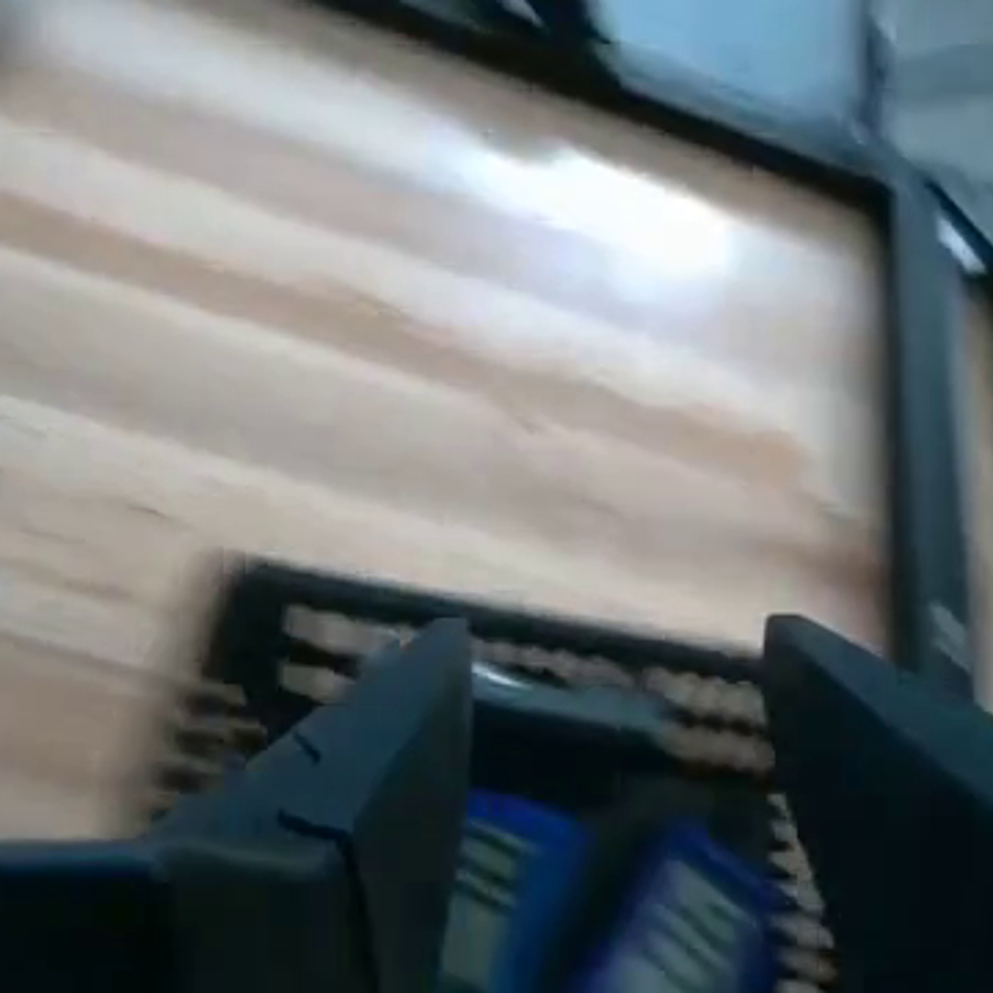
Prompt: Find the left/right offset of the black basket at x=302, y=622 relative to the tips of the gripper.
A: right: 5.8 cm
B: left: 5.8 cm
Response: B

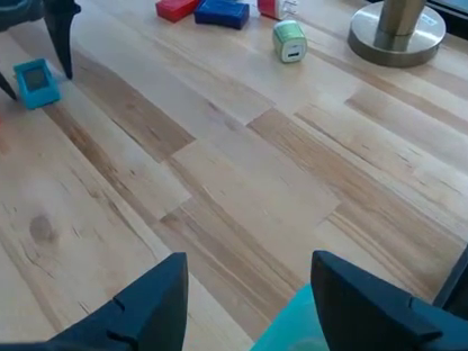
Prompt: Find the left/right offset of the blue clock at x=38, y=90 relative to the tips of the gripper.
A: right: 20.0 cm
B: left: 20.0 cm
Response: B

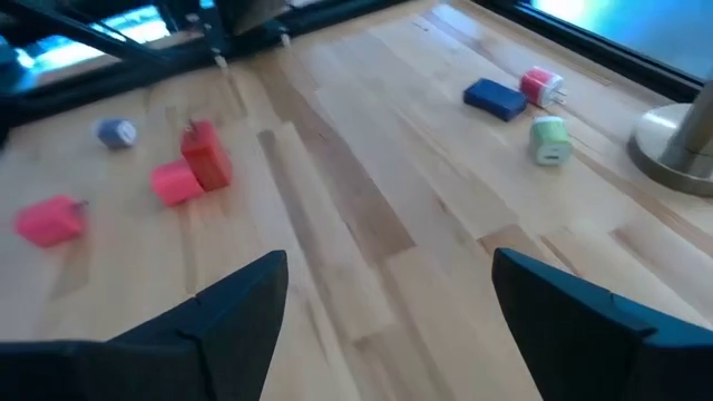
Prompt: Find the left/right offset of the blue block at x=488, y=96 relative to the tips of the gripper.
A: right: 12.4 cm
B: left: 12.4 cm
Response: A

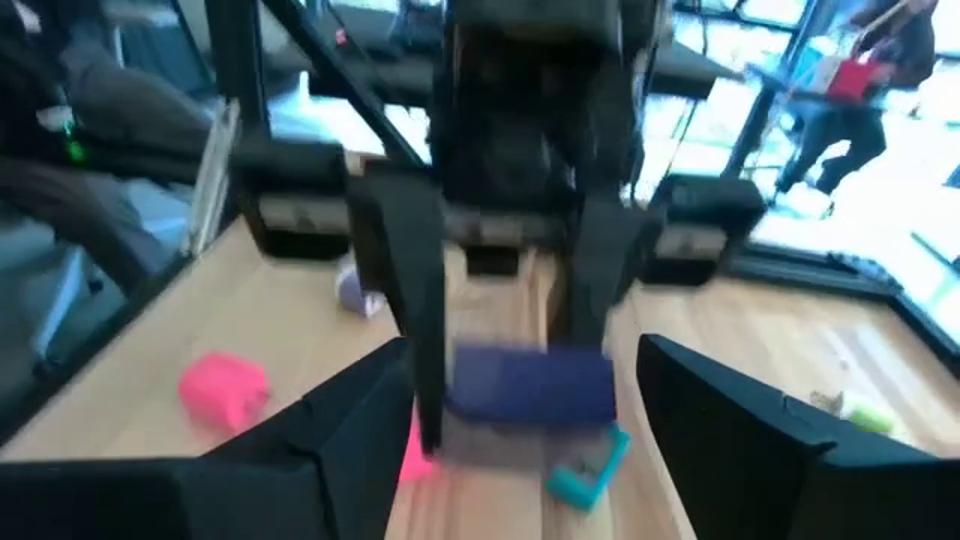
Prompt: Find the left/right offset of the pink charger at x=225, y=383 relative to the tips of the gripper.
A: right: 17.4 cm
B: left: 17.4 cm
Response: B

